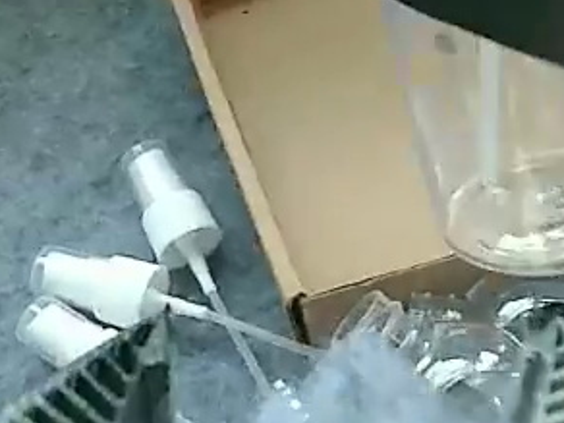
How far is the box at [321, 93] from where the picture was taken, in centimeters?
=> Approximately 31.3cm.
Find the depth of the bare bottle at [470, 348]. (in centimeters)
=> 21.1cm or so.
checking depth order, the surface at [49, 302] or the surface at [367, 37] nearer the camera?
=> The surface at [49, 302], by the look of it.
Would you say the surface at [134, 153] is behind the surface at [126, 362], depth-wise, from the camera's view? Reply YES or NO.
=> YES
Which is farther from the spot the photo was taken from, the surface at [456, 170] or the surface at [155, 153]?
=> The surface at [155, 153] is farther.
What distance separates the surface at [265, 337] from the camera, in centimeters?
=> 27.3cm, roughly.
